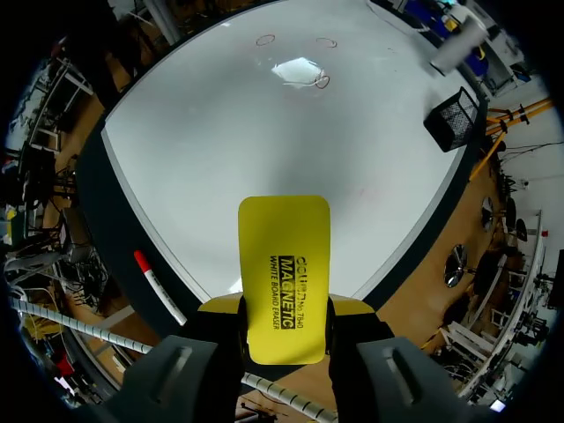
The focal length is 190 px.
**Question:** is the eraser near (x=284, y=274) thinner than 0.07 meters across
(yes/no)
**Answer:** Yes.

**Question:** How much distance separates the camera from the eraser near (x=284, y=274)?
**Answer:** 0.087 meters.

